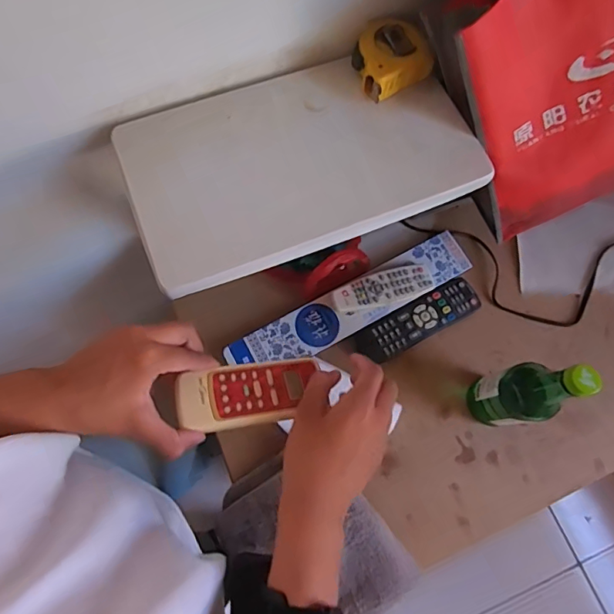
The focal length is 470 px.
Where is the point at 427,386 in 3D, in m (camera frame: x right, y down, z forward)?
(0.161, 0.104, 0.639)

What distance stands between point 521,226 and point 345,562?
1.529 feet

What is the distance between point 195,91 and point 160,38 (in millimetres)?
93

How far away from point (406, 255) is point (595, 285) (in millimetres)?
283

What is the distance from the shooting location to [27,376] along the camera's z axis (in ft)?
1.161

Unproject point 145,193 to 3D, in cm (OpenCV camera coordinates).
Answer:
(-15.3, -10.8, 43.1)

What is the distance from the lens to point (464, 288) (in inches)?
26.36

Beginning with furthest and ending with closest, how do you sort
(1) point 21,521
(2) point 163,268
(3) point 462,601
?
(3) point 462,601 → (2) point 163,268 → (1) point 21,521

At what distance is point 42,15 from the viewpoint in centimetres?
30.3

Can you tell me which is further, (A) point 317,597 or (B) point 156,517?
(B) point 156,517

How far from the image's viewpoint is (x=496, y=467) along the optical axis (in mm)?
619

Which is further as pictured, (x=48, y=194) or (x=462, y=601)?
(x=462, y=601)

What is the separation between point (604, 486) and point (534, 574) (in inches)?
15.75

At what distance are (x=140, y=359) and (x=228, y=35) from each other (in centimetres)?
30.4

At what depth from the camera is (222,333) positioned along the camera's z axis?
0.656 m

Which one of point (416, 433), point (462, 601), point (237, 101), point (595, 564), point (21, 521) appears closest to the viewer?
point (21, 521)

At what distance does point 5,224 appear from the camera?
1.705 ft

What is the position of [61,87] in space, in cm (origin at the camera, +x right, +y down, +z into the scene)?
(-21.5, -19.2, 38.9)

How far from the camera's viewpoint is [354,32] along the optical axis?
1.559 ft

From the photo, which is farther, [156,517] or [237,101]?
[237,101]

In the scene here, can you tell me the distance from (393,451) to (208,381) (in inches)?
11.99

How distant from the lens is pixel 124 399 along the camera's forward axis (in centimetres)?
34.7

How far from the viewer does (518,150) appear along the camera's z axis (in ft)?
1.653
